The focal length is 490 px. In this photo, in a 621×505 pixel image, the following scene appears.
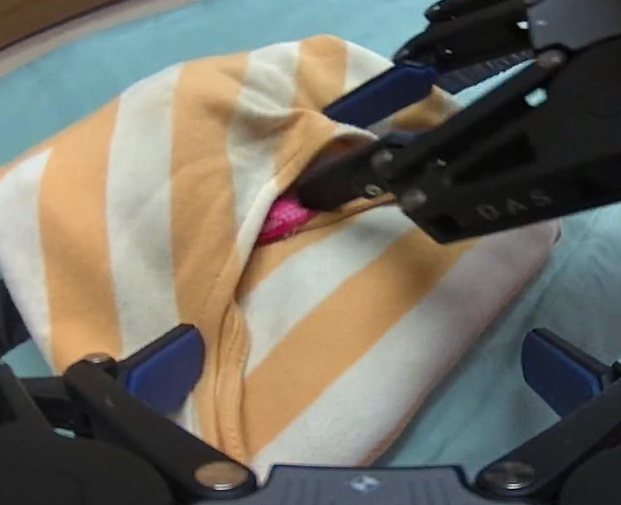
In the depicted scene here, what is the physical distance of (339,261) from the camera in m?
0.177

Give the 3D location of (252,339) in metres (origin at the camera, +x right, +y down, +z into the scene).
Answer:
(-0.019, 0.029, 0.160)

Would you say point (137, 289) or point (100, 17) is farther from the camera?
point (100, 17)

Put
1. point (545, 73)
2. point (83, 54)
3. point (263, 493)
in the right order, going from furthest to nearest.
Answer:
point (83, 54)
point (545, 73)
point (263, 493)

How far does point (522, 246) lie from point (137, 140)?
0.531ft

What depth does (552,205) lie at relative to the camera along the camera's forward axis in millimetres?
112

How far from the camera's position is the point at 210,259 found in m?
0.167

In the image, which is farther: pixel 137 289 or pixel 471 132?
pixel 137 289

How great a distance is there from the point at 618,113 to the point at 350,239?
0.356 ft

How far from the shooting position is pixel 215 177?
0.179 m

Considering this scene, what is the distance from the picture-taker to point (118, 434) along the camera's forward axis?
0.077 metres

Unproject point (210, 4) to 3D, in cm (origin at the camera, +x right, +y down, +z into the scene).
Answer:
(-7.8, -17.9, 32.5)

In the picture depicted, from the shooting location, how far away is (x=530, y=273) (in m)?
0.196

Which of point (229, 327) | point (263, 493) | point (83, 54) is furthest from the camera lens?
point (83, 54)

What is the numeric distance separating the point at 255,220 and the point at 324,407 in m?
0.068

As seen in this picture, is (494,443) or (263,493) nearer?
(263,493)

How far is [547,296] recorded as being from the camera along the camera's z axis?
206 millimetres

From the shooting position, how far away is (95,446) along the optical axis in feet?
0.221

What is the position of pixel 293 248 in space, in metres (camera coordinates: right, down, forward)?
(-0.006, -0.001, 0.181)

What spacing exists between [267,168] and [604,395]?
14.3 centimetres

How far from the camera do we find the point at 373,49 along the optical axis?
309 millimetres

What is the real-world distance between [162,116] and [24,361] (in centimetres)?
11.1

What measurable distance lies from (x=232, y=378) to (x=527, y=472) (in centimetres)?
10.5
